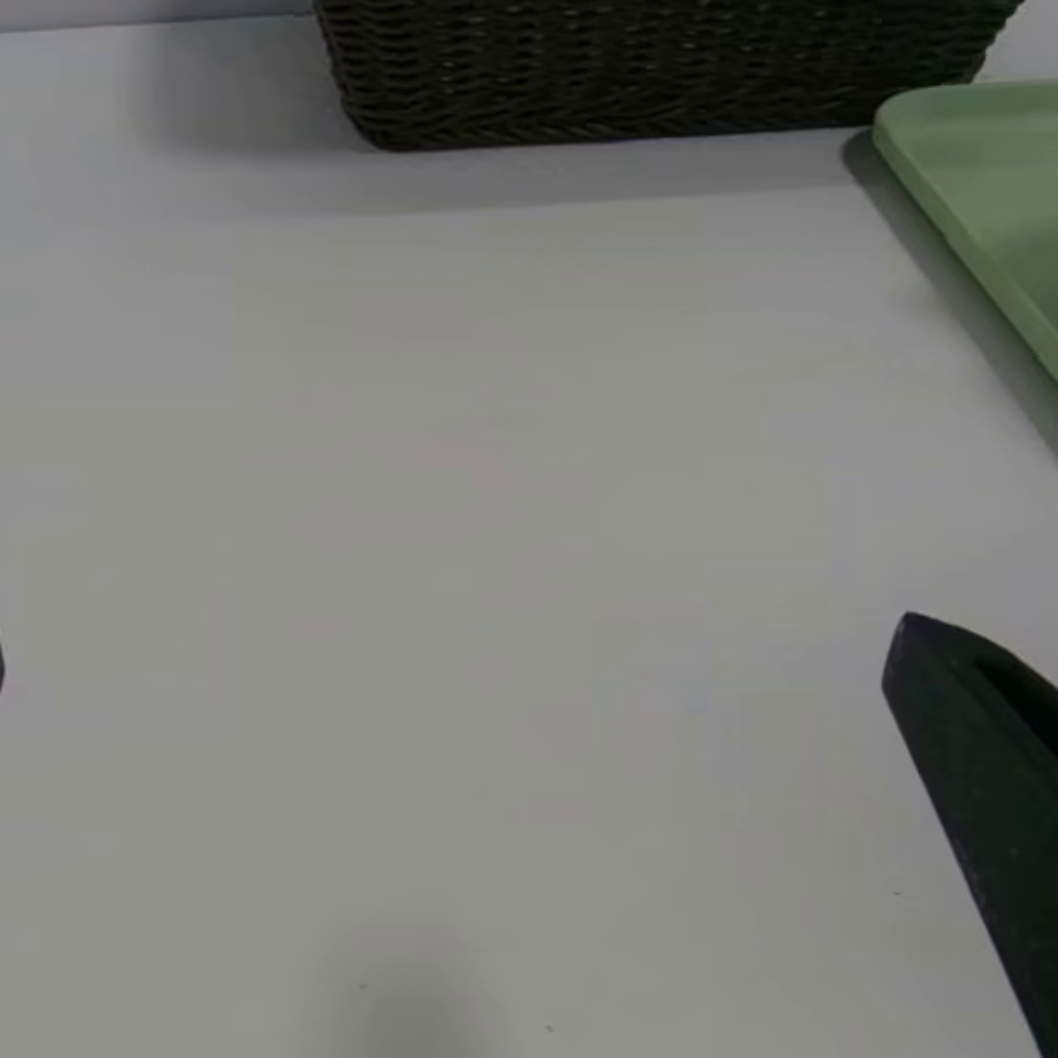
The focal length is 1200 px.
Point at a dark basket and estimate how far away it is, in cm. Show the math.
Pixel: (465, 71)
Edge pixels: (335, 74), (971, 74)
Apparent span = 971 − 335 = 636 px
Real span ≈ 23.4 cm
Distance = focal length × real span ÷ apparent span = 1200 × 23.4 ÷ 636 = 44.2 cm
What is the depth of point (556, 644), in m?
0.271
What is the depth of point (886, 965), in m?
0.212
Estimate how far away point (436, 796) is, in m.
0.243
